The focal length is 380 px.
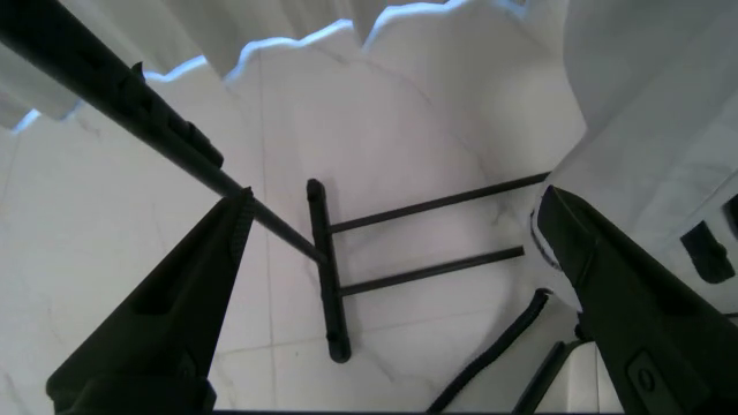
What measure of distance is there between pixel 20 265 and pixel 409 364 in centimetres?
105.2

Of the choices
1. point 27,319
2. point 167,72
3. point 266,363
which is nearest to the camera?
point 266,363

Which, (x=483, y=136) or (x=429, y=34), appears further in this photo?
(x=429, y=34)

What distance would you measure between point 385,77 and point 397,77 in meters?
0.03

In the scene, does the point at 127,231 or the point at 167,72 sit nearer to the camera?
the point at 127,231

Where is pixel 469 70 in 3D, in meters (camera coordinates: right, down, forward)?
(0.263, -0.355, 0.957)

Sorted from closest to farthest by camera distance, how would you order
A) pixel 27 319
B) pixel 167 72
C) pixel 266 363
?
pixel 266 363
pixel 27 319
pixel 167 72

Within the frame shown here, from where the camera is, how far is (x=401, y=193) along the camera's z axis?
86.5 centimetres

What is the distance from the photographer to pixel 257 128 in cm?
100.5

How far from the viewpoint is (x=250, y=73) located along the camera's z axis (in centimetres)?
108.0

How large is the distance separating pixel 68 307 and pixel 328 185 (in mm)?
708

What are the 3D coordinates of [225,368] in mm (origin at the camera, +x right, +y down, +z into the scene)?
(-301, 339, 795)

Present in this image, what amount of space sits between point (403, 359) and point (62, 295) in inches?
33.79

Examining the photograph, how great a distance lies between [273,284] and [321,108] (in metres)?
0.47

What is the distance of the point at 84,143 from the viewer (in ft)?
3.62

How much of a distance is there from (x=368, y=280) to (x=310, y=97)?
524 mm

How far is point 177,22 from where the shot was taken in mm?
917

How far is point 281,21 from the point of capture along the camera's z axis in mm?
1024

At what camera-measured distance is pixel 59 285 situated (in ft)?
3.09

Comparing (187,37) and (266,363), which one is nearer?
(266,363)

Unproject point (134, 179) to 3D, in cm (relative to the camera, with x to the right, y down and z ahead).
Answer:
(-63.8, -8.3, 102.1)

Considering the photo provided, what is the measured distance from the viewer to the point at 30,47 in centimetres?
23.0

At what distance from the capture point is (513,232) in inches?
30.97
